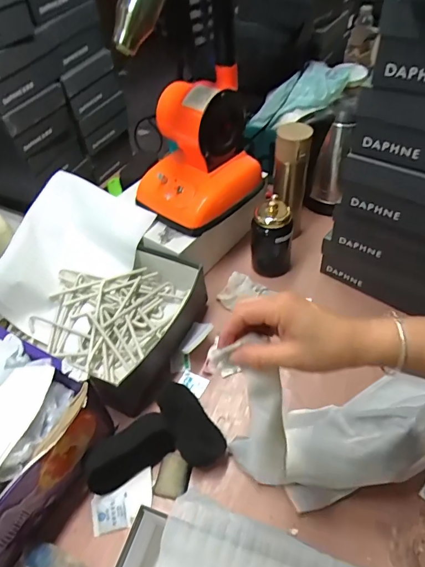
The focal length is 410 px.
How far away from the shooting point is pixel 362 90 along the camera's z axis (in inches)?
20.12

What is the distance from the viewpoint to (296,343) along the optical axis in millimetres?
344

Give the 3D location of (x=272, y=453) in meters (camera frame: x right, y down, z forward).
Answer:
(0.059, 0.165, 0.397)

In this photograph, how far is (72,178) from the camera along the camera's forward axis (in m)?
0.797

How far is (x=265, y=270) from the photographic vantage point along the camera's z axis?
0.813m

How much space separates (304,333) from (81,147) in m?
0.805

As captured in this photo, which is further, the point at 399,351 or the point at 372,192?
the point at 372,192

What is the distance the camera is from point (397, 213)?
1.911 ft

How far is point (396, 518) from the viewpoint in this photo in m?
0.520

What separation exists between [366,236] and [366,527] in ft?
1.353

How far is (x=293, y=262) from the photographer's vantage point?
822 millimetres

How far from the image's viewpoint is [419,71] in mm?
452

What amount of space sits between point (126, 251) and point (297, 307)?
484 mm

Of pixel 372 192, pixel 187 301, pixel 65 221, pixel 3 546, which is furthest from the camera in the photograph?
pixel 65 221

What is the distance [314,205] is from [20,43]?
2.178ft

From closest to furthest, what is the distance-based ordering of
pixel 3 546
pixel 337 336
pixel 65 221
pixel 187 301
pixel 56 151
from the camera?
pixel 337 336
pixel 3 546
pixel 187 301
pixel 65 221
pixel 56 151

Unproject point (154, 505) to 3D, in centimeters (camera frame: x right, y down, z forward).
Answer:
(-7.8, 30.0, 55.3)

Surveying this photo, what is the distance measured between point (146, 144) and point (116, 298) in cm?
51.6

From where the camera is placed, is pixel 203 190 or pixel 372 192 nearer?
pixel 372 192

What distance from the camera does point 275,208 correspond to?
718 millimetres

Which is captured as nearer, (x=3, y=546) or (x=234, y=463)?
(x=3, y=546)

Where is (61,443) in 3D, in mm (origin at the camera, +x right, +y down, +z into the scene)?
(-188, 199, 508)

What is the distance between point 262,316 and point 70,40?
800mm
